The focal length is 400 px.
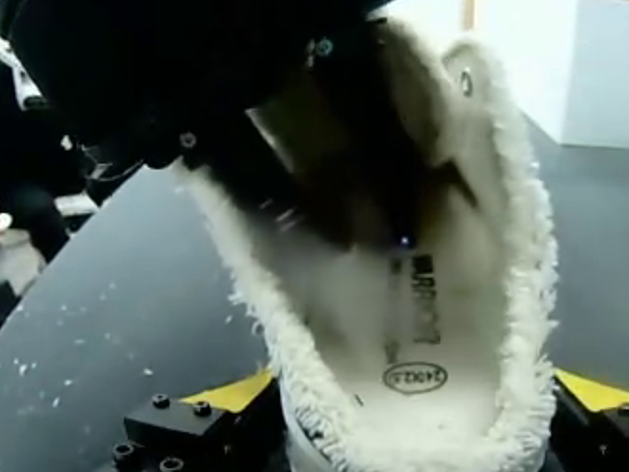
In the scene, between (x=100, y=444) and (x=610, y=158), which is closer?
(x=100, y=444)

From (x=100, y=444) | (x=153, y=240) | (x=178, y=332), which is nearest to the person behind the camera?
(x=100, y=444)

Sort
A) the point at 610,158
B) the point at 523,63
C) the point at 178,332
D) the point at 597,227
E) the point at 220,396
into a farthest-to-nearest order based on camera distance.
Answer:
1. the point at 523,63
2. the point at 610,158
3. the point at 597,227
4. the point at 178,332
5. the point at 220,396

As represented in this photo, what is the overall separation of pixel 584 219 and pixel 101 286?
0.279m

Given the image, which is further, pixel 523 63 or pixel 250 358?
pixel 523 63

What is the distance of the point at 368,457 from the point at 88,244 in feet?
0.803

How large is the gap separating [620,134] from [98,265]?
43.0cm

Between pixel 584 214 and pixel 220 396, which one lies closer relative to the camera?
pixel 220 396

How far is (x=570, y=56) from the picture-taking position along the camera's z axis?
0.260 metres

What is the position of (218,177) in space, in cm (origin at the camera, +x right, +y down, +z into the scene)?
(-3.1, -1.8, 12.4)

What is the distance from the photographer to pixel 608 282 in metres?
0.150

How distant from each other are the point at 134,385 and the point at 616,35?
1.329 feet

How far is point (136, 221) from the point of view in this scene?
263mm

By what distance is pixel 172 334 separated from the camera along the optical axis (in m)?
0.166

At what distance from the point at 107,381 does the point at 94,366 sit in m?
0.014

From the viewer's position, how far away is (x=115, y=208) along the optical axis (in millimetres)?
289

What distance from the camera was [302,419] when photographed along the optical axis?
79 mm

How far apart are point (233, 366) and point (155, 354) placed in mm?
38

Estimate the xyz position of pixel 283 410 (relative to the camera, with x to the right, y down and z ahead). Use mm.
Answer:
(-10, 46, 102)

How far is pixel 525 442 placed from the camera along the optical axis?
63 millimetres

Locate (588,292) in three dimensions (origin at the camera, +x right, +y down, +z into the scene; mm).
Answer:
(120, 26, 148)

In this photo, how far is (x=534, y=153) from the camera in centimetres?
29.0

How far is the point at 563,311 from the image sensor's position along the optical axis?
0.465 feet
